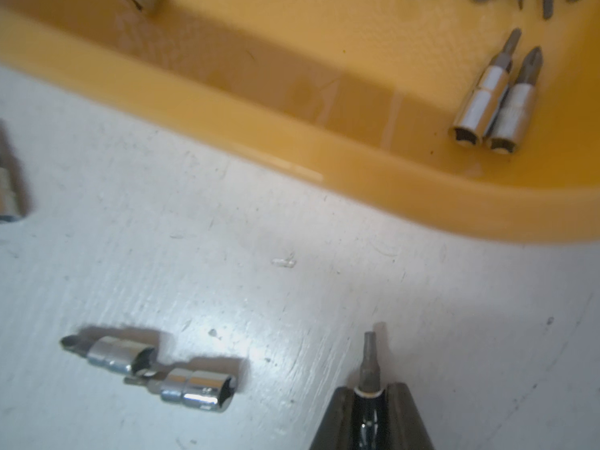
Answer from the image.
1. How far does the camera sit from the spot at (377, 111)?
0.095 metres
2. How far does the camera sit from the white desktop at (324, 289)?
0.097 metres
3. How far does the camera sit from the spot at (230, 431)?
0.101 metres
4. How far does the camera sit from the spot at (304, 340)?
0.097 metres
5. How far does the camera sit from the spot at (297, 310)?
0.098 metres
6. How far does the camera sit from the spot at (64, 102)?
0.119 metres
